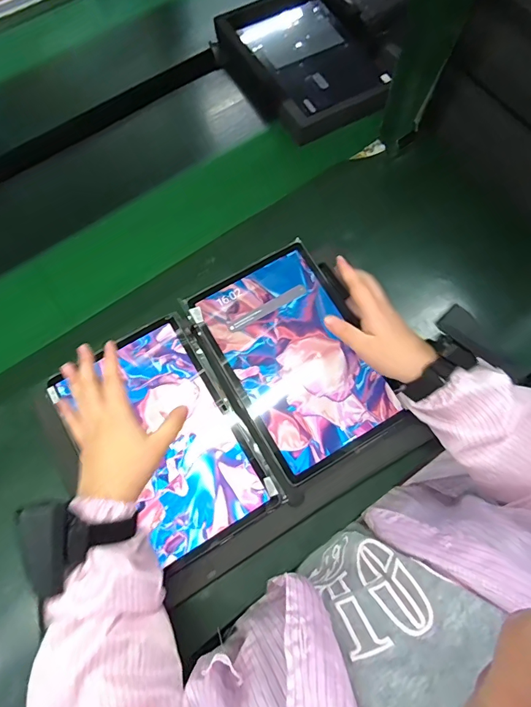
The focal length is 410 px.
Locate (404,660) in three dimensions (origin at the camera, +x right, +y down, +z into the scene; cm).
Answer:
(8.3, 18.3, 24.5)

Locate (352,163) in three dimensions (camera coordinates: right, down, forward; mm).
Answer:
(134, -290, 626)

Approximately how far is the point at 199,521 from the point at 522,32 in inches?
26.99

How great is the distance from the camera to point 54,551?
0.318m

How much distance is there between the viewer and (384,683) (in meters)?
0.234

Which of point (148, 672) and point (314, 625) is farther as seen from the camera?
point (148, 672)

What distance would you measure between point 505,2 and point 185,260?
527 millimetres

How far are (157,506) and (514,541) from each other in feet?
1.085

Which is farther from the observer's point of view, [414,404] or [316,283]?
[316,283]

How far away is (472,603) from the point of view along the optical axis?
0.250 metres

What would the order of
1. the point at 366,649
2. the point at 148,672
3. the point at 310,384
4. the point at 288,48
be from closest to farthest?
the point at 366,649 → the point at 148,672 → the point at 310,384 → the point at 288,48

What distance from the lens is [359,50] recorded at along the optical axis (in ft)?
2.254

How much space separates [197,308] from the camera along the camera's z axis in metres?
0.504

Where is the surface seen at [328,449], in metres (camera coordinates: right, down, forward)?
(0.072, 0.108, 0.462)

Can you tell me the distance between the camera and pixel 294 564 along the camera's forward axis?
44.3cm

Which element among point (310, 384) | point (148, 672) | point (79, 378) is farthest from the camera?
point (310, 384)

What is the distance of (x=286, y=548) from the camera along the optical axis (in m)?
0.450

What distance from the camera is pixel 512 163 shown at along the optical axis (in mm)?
577

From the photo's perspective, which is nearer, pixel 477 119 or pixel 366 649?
pixel 366 649

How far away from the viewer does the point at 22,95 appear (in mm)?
883

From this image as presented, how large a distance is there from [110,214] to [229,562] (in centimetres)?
61.8

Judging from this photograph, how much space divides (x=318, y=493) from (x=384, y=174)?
19.00 inches

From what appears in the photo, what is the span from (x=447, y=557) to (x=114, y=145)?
0.771 meters
